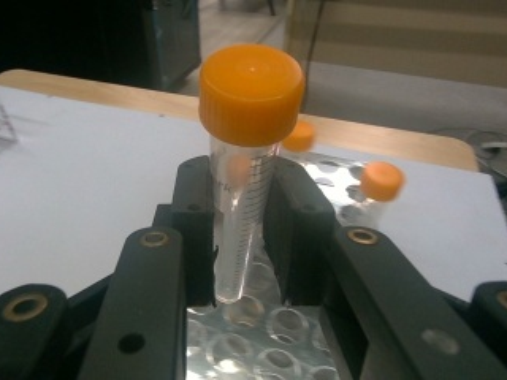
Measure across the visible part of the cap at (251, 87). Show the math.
Real size: about 2.1 cm
Edge pixels: (251, 45), (251, 146)
Size in the image = 146 - 45 = 101 px
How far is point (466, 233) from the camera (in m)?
0.312
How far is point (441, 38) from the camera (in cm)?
123.3
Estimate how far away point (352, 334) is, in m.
0.071
